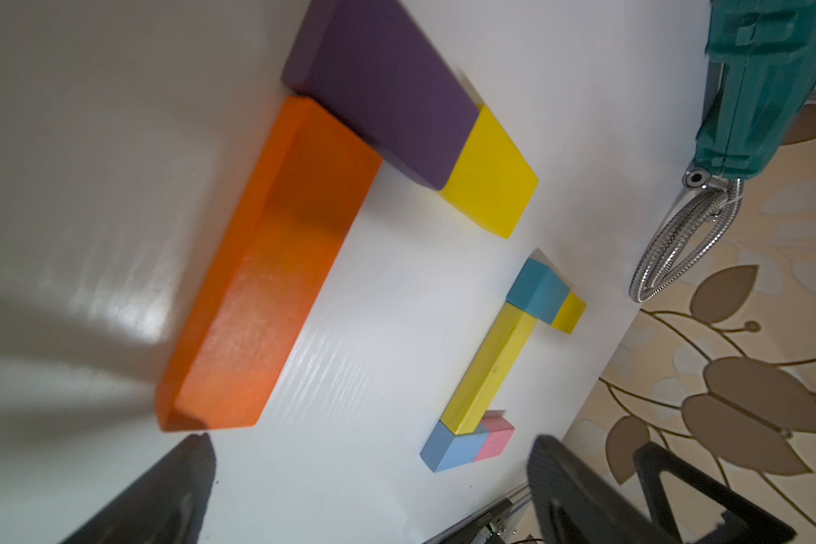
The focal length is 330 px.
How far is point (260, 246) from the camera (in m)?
0.085
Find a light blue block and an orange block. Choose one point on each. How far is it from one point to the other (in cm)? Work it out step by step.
Light blue block: pixel (538, 292), depth ≈ 20.8 cm
Orange block: pixel (315, 172), depth ≈ 8.6 cm
Difference across the image ≈ 12.6 cm
Depth difference = 20.8 − 8.6 = 12.2 cm
Total distance = √(difference across the image² + depth difference²) = √(12.6² + 12.2²) = 17.5 cm
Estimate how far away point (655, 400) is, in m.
0.559
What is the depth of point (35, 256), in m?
0.069
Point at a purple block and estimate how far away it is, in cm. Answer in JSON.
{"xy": [364, 63], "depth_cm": 8.2}
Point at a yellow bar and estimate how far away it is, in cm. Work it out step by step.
Position in the image: (512, 326)
Edge pixels: (452, 432), (521, 310)
Size in pixels = √((521 − 452)² + (432 − 310)²) = 140 px
Real size ≈ 8.8 cm
Depth = focal length × real size / size in pixels = 330 × 8.8 / 140 = 20.7 cm
